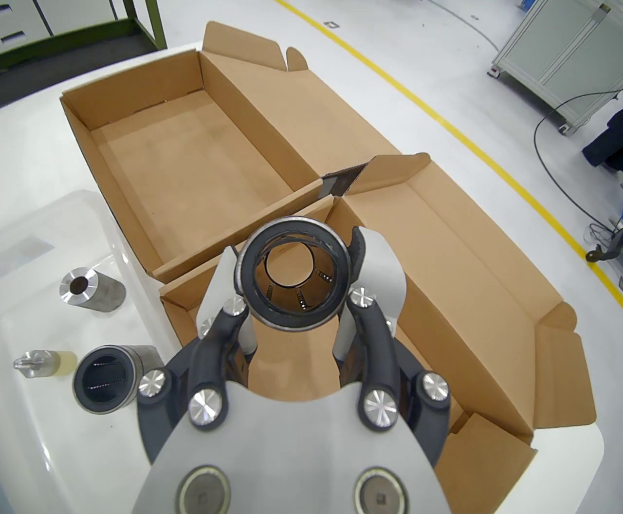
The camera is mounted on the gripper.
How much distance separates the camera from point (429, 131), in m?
1.503m

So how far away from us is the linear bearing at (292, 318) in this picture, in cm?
10.2cm

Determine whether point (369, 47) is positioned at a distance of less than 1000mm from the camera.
no

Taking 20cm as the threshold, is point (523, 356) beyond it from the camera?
yes

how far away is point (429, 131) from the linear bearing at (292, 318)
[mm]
1827mm

